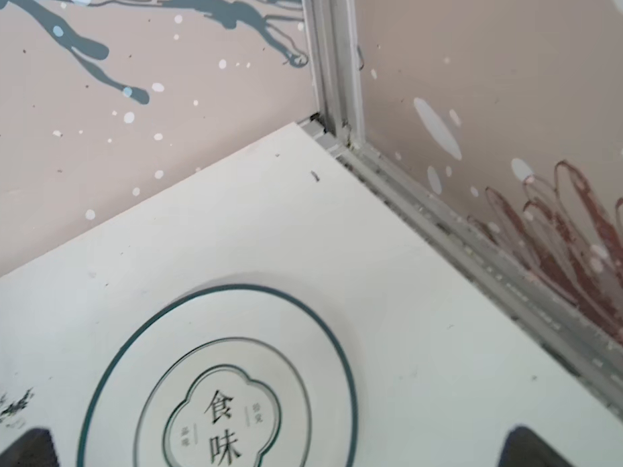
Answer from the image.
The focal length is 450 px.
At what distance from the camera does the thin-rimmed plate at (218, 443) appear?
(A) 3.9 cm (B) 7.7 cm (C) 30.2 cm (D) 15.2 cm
(C) 30.2 cm
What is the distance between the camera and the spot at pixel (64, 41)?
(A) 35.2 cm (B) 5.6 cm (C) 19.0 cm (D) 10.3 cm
(A) 35.2 cm
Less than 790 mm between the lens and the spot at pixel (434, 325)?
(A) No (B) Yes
(B) Yes
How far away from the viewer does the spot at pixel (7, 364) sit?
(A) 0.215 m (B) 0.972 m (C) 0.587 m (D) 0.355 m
(D) 0.355 m
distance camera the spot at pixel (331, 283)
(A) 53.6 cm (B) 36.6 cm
(B) 36.6 cm
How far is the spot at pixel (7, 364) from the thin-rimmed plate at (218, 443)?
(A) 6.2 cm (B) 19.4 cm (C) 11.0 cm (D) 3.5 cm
(B) 19.4 cm
